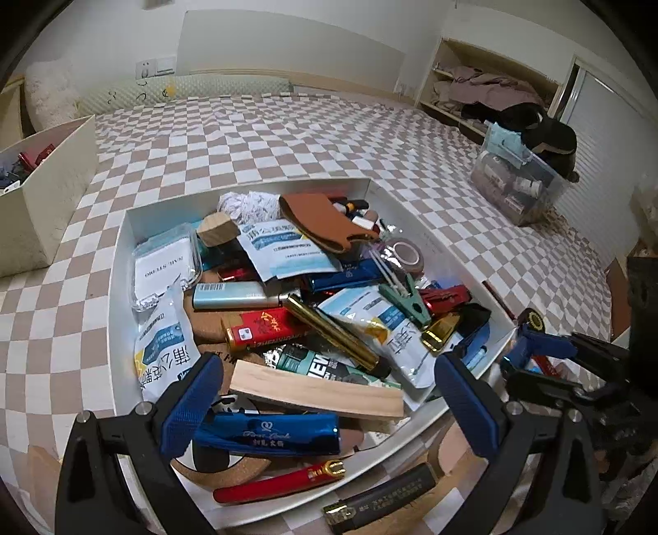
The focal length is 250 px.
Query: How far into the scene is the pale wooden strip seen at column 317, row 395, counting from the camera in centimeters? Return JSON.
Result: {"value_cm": 12.3}
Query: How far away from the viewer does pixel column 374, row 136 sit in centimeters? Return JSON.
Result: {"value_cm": 64.6}
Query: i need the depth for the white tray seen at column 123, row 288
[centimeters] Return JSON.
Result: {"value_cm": 15.7}
